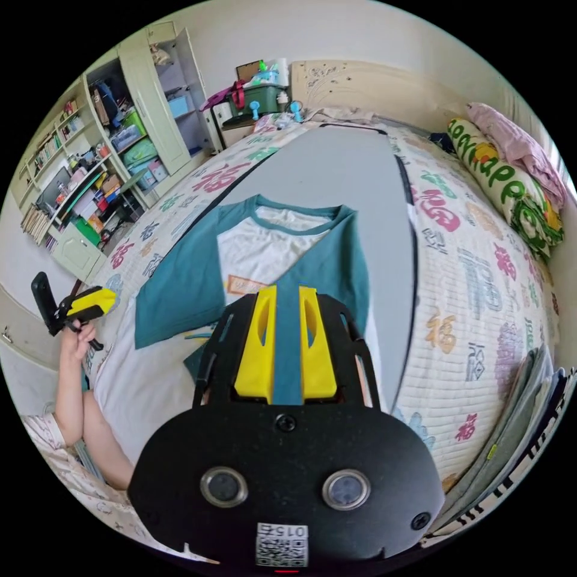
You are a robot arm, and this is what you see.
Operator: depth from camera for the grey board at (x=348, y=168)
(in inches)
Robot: 20.7
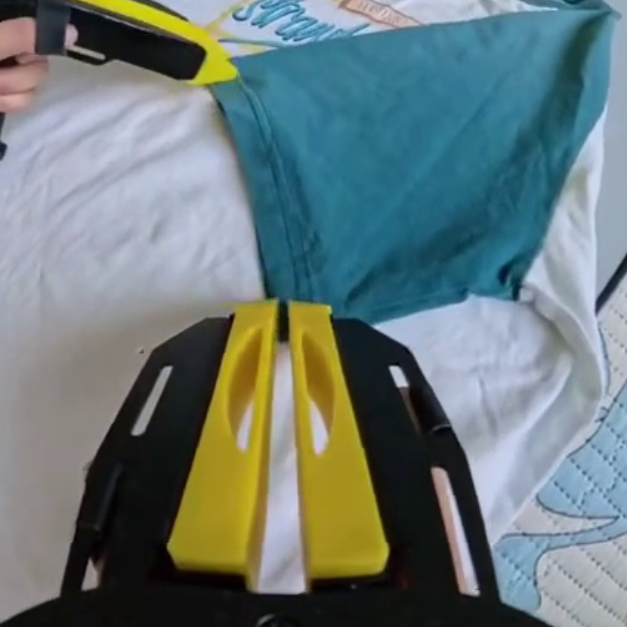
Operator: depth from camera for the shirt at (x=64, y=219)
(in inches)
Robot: 11.3
